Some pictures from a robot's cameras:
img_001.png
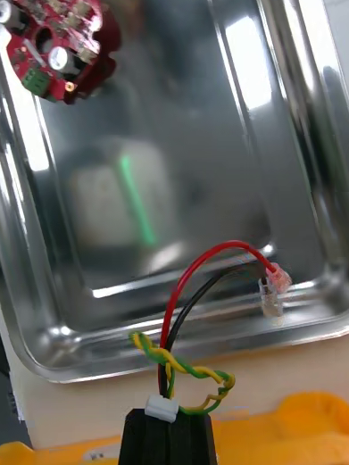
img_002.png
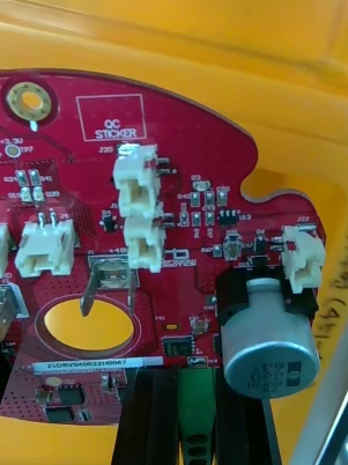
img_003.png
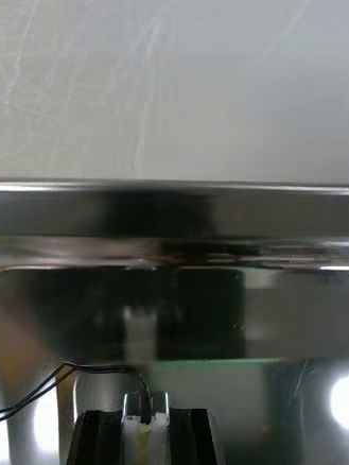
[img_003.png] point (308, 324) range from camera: 12.9 centimetres
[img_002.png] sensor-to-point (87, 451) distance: 30.3 centimetres
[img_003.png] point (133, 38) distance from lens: 10.3 centimetres
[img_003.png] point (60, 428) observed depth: 13.0 centimetres
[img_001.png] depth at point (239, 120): 24.4 centimetres
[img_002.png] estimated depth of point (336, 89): 14.9 centimetres
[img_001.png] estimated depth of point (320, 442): 17.1 centimetres
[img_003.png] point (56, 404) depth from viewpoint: 12.8 centimetres
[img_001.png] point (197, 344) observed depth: 23.1 centimetres
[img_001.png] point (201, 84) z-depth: 24.9 centimetres
